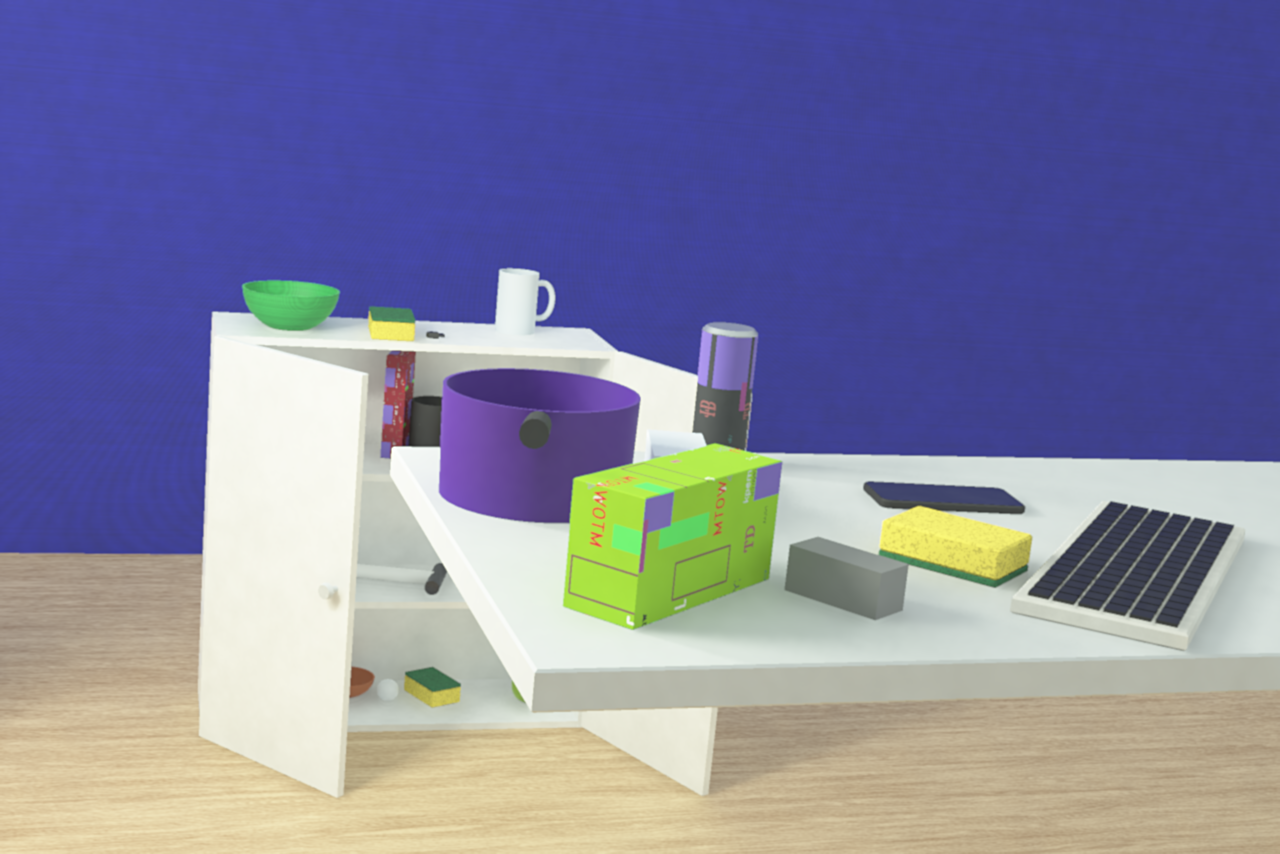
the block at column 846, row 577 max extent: 0.1 m
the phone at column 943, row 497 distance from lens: 1.6 m
